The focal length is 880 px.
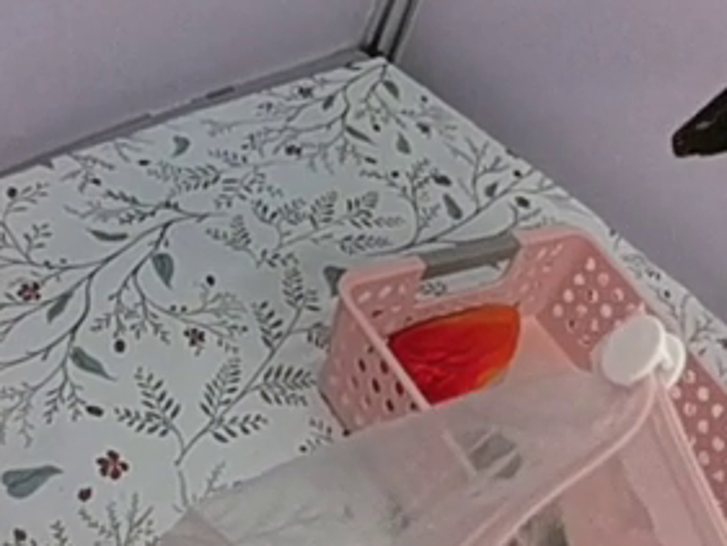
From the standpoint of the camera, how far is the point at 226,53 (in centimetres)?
73.0

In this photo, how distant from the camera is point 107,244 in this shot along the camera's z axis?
1.844 feet

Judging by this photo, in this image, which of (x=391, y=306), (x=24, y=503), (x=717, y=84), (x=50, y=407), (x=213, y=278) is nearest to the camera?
(x=24, y=503)

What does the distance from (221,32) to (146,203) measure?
18.8 centimetres

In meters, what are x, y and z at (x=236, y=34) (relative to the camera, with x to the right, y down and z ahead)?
(-0.107, -0.202, 0.726)

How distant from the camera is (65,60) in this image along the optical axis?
58.8 centimetres

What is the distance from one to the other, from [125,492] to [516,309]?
28.0 centimetres

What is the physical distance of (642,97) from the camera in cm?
75.9

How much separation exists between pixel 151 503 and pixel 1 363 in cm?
12.2

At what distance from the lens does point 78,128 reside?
0.640m

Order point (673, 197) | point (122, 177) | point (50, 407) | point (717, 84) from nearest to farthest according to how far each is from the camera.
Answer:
point (50, 407), point (122, 177), point (717, 84), point (673, 197)

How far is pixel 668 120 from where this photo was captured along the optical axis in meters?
0.751

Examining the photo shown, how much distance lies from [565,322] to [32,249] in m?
0.367

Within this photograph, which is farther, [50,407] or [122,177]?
[122,177]

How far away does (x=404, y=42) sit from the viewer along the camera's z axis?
0.899 m

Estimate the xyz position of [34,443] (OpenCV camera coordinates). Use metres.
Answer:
(-0.175, 0.089, 0.442)

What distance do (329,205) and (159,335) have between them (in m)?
0.193

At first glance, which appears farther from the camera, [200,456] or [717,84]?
[717,84]

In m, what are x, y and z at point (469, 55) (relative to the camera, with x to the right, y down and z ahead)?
(0.104, -0.216, 0.856)

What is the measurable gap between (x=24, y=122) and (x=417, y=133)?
0.342 meters

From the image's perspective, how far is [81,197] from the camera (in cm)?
58.5

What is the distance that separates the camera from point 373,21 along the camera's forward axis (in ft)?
2.895

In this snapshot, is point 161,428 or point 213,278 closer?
point 161,428
